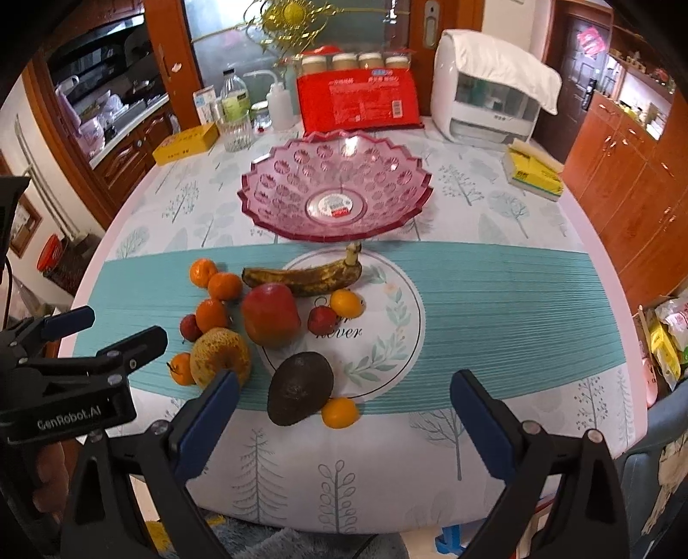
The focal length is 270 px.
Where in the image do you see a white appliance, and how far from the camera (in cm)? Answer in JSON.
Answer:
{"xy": [486, 90], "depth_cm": 38.4}

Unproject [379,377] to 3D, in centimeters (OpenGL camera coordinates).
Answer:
(3.7, -8.8, -27.3)

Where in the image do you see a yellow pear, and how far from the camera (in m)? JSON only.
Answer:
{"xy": [219, 357], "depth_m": 0.231}

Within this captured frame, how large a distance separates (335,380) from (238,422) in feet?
0.393

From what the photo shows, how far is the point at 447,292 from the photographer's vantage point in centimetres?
32.3

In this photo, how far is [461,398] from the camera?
0.321 ft

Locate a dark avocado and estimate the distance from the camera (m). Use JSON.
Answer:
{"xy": [300, 387], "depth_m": 0.224}

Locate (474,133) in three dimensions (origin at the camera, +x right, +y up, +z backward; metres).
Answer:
(0.315, 0.394, -0.494)

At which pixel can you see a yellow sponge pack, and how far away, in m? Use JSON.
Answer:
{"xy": [533, 174], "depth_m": 0.400}

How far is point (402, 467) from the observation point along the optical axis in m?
0.223

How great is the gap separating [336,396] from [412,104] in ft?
2.079

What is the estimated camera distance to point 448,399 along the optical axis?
0.843ft

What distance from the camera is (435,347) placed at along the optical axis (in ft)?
0.944

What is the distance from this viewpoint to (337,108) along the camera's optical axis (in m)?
0.468

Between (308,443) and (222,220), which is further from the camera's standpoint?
(222,220)

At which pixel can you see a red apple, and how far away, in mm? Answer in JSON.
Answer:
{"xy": [271, 314], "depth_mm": 250}

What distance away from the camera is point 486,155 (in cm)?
50.2

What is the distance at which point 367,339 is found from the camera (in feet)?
0.969

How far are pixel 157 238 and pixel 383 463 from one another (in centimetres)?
50.8

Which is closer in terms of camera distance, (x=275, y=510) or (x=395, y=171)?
(x=275, y=510)

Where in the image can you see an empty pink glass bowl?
(338, 185)

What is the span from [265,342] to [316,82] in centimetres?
52.9

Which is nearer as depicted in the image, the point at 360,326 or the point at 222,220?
the point at 360,326
